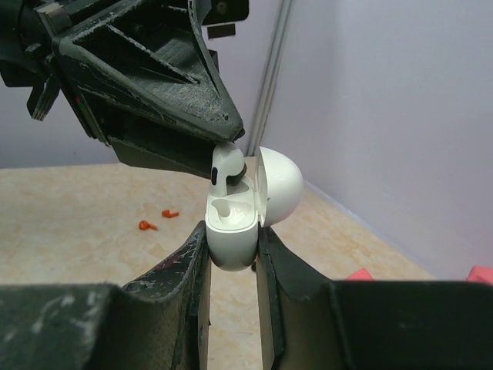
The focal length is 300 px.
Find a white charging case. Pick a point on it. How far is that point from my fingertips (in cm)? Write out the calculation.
Where the fingertips would meet: at (238, 228), depth ~ 14.9 cm
White charging case: at (266, 202), depth ~ 11.0 cm
Ahead = object depth - fingertip depth = 11.0 - 14.9 = -3.9 cm
Right of the fingertips ~ 1.1 cm
Down from the fingertips ~ -1.5 cm
Total distance = sqrt(ahead**2 + right**2 + down**2) = sqrt((-3.9)**2 + 1.1**2 + (-1.5)**2) = 4.3 cm
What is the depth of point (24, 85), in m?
0.212
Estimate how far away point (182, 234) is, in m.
0.524
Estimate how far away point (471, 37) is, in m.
0.502
